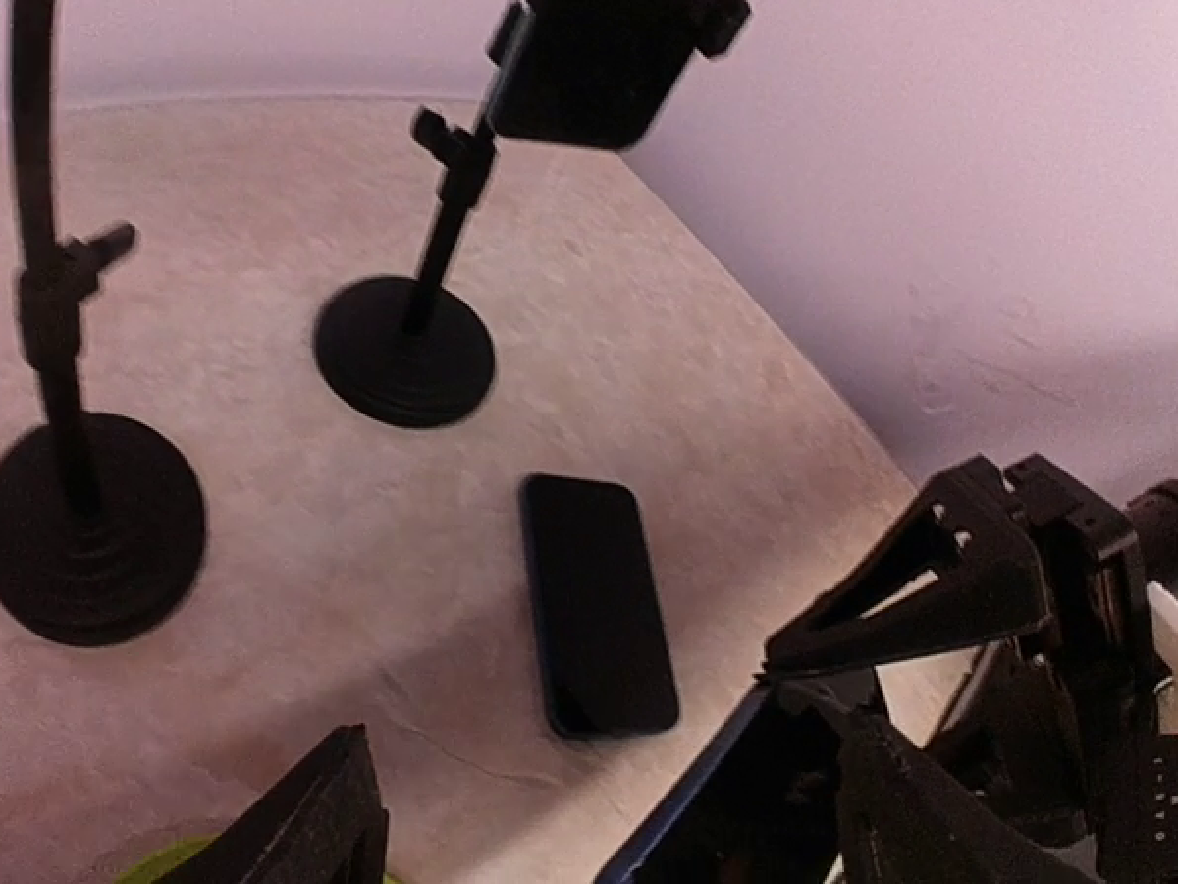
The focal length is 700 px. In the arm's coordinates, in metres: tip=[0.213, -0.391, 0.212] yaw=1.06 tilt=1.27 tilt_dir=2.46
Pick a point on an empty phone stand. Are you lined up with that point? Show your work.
Empty phone stand: at (85, 525)
Going straight down, the gripper lands at: (371, 871)
Error right in the picture: about -0.150 m
Error up in the picture: about 0.104 m
Picture right, in the arm's axes = (cos(yaw), sin(yaw)) = (cos(1.06), sin(1.06)) = (0.489, 0.872)
Picture up, in the arm's axes = (-sin(yaw), cos(yaw)) = (-0.872, 0.489)
Move = error right * picture right + error up * picture up = -0.150 * (0.489, 0.872) + 0.104 * (-0.872, 0.489) = (-0.164, -0.080) m
Goal = tip + move = (0.213, -0.391) + (-0.164, -0.080) = (0.049, -0.471) m
Distance to move = sqrt((-0.164)^2 + (-0.080)^2) = 0.182 m
Lined up (within 0.02 m)? 0.182 >= 0.02, so no
